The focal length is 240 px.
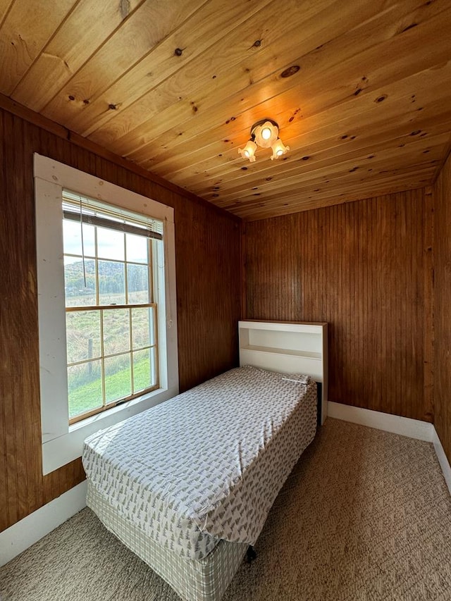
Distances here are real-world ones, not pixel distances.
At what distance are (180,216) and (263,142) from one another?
1137 millimetres

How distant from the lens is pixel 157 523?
42.8 inches

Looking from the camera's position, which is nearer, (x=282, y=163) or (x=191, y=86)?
(x=191, y=86)

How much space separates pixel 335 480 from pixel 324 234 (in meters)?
2.38

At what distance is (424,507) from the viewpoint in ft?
5.14

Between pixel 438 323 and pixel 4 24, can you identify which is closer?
pixel 4 24

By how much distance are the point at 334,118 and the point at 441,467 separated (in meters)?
2.69

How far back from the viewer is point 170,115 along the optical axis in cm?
138

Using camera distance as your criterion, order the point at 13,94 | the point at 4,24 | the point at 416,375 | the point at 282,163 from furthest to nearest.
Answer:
1. the point at 416,375
2. the point at 282,163
3. the point at 13,94
4. the point at 4,24

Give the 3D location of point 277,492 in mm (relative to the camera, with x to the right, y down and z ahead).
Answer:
(329, 1216, 1504)

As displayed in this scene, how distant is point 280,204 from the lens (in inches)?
109

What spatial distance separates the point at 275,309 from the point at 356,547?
2.20m

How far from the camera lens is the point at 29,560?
1.29 meters

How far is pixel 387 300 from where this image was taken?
2.47 m

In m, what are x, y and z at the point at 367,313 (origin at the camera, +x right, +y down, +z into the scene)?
(1.55, 0.15, 2.58)

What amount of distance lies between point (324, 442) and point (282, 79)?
2.77 meters

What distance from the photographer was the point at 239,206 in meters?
2.84

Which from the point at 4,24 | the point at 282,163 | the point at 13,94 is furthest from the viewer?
the point at 282,163

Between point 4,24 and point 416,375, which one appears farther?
point 416,375

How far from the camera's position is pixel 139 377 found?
2.05 metres

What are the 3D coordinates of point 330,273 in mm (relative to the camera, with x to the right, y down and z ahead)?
(1223, -321, 2770)

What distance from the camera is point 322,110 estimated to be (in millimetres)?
1336

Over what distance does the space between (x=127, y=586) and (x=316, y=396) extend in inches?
75.0
